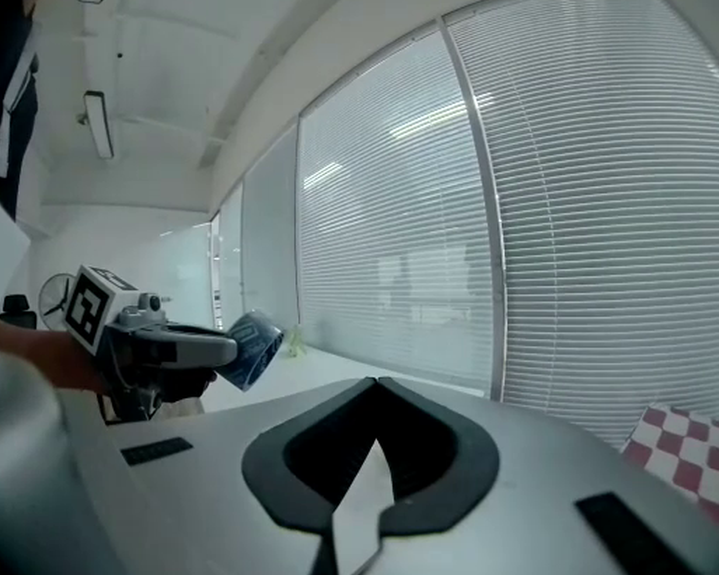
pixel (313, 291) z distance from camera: 111 centimeters
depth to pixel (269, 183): 138 centimeters
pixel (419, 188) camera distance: 65 centimeters
